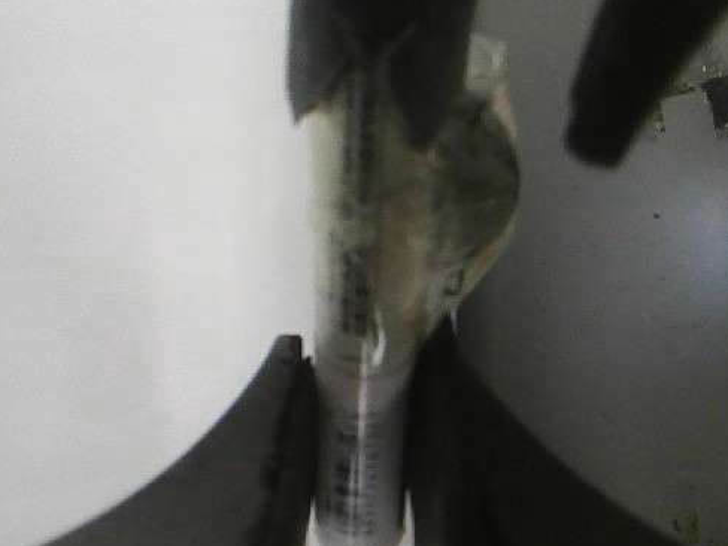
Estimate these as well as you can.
> Distance of pixel x=428, y=78 relative to pixel x=519, y=26? Answer in m.
1.046m
> Where along the depth axis is pixel x=454, y=29, counting from the camera? Answer in m.
0.081m
> How far away does pixel x=697, y=494 sit from the point where this was shot? Answer in m.
0.937m
> In this picture, how far from the camera is pixel x=333, y=135? Answer in m.
0.087m
